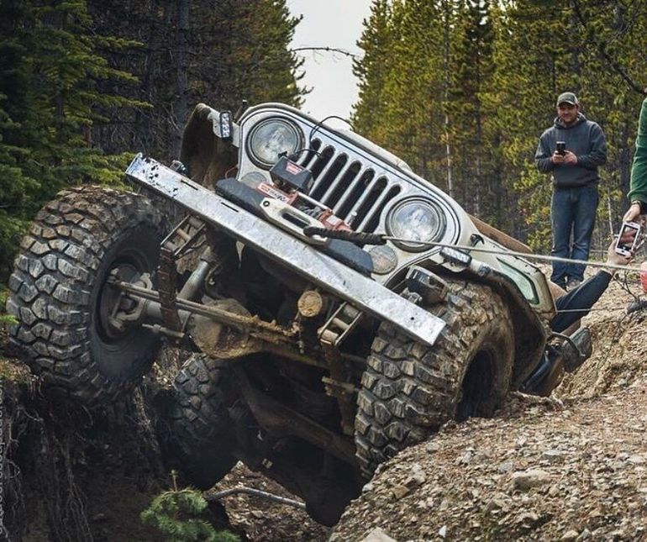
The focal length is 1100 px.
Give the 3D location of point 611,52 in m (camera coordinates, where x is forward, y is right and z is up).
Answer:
(21.34, 5.58, 4.24)

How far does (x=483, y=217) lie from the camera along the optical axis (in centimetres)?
4556

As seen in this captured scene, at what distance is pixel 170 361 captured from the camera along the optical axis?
11727 millimetres

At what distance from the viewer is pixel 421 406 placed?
20.5ft

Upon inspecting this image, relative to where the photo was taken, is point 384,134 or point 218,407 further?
point 384,134

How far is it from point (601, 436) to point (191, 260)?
3100 millimetres

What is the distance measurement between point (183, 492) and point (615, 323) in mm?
6194

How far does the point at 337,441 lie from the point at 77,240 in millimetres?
2238

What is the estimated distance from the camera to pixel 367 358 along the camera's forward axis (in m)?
6.55

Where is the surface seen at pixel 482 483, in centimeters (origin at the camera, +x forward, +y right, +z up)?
(540, 78, -104)

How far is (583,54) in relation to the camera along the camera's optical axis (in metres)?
26.2

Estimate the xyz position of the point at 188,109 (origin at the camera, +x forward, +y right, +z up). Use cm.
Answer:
(1827, -224, 268)

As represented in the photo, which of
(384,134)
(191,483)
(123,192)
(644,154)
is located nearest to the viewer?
(644,154)

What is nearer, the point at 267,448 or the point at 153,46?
the point at 267,448

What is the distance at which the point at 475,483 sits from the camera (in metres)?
5.44

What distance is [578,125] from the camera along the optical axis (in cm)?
1094

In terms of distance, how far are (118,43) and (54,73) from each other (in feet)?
6.41

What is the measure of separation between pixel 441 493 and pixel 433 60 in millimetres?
43602

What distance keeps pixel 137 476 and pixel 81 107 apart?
331 centimetres

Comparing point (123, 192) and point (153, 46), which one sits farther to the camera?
point (153, 46)

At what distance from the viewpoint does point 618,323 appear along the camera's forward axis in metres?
11.5

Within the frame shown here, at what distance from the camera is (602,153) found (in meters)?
10.7

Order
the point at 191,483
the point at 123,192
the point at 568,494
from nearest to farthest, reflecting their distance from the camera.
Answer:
the point at 568,494, the point at 123,192, the point at 191,483
